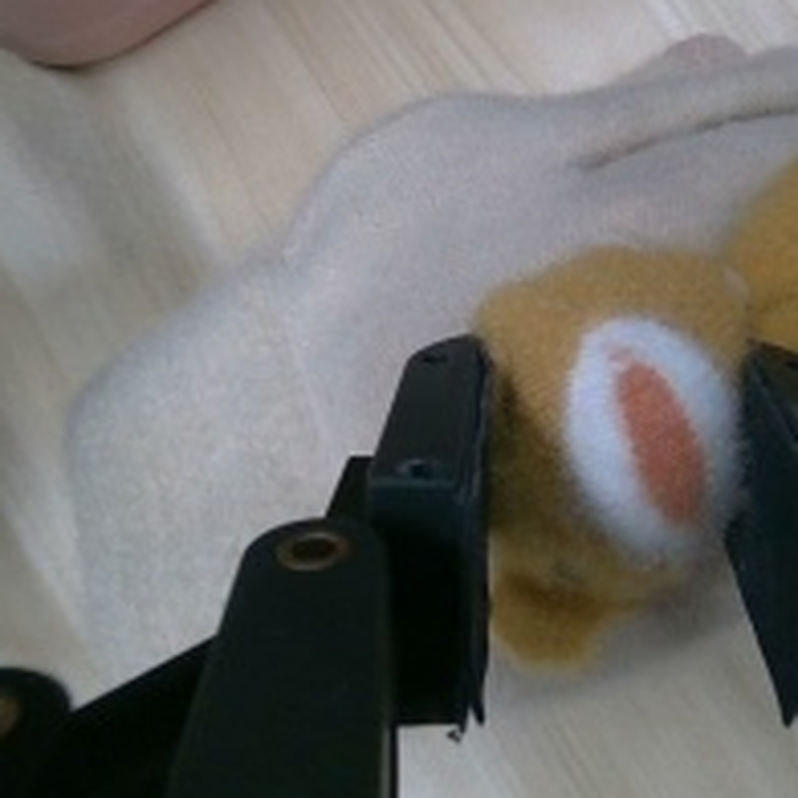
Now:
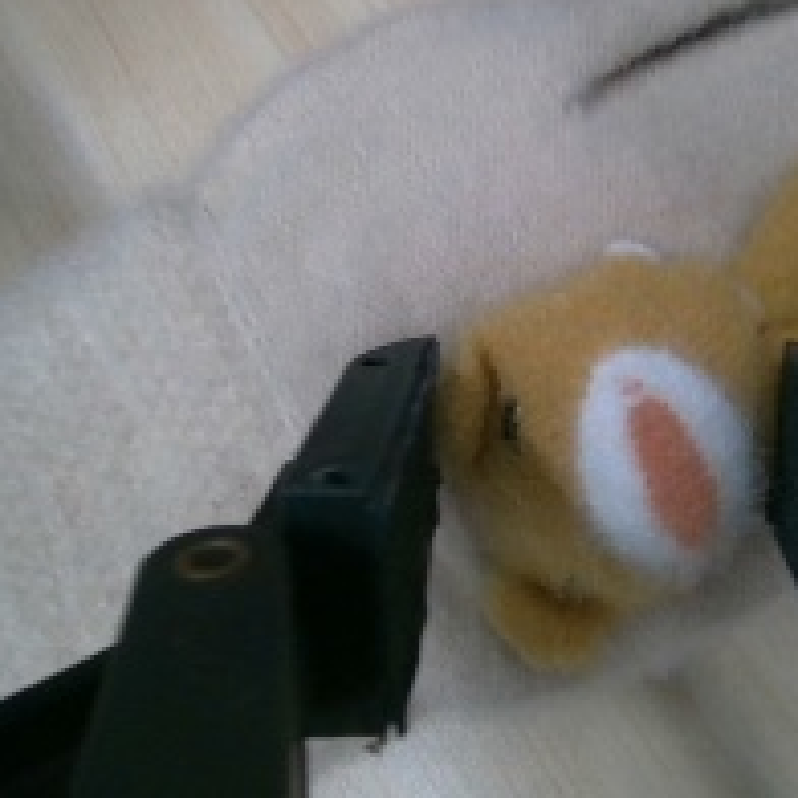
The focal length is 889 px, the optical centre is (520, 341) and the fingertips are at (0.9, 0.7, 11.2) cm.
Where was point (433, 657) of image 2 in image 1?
[493, 650]
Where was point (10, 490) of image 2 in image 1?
[129, 493]
